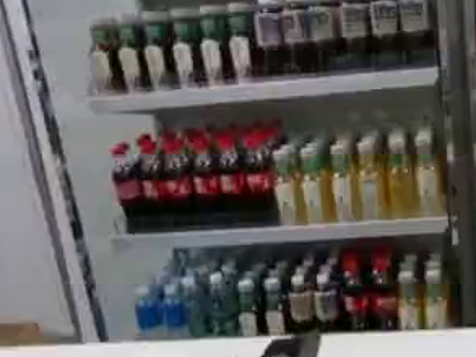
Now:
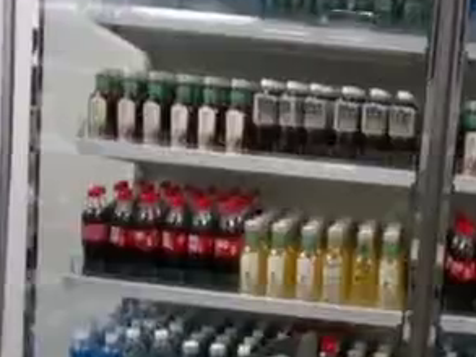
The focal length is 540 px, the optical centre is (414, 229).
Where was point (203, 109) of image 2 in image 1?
[205, 42]
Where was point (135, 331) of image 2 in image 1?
[190, 279]
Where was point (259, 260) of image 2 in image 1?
[293, 189]
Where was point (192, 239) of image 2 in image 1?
[224, 180]
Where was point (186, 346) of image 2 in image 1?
[241, 285]
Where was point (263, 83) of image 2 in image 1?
[261, 1]
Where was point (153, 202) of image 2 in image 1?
[177, 149]
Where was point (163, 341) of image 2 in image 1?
[218, 284]
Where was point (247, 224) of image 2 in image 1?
[275, 155]
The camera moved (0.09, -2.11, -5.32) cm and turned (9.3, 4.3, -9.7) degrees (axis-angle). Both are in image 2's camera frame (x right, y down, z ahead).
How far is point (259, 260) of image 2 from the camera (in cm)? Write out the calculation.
Same point in image 1: (293, 189)
Lens distortion: small
With the camera's turn undone = (293, 189) rotated by (-9.3, -4.3, 9.7) degrees = (251, 253)
Shift in x = 251 - 259 = -8 px, too small to triangulate
Depth: about 139.6 cm
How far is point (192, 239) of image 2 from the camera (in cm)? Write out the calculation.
Same point in image 1: (224, 180)
Lens distortion: small
With the camera's turn undone = (224, 180) rotated by (-9.3, -4.3, 9.7) degrees = (183, 232)
Shift in x = 183 - 192 = -9 px, too small to triangulate
Depth: about 139.7 cm
